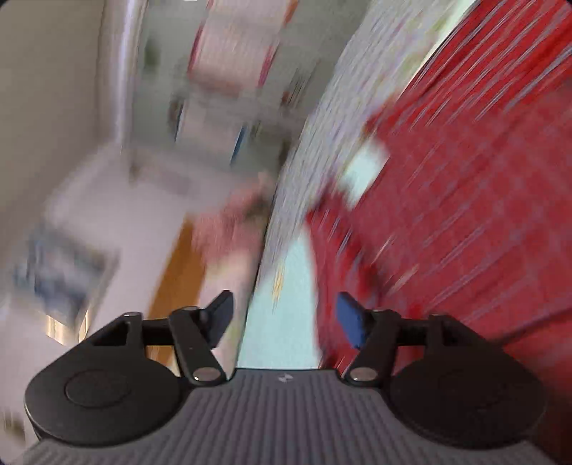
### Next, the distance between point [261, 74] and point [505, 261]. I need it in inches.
Approximately 78.5 in.

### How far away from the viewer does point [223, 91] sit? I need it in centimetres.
Approximately 181.0 cm.

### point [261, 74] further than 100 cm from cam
Yep.

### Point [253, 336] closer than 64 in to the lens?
Yep.

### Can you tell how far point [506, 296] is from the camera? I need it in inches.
Approximately 4.7 in.

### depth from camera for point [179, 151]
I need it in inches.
Approximately 89.4 in.

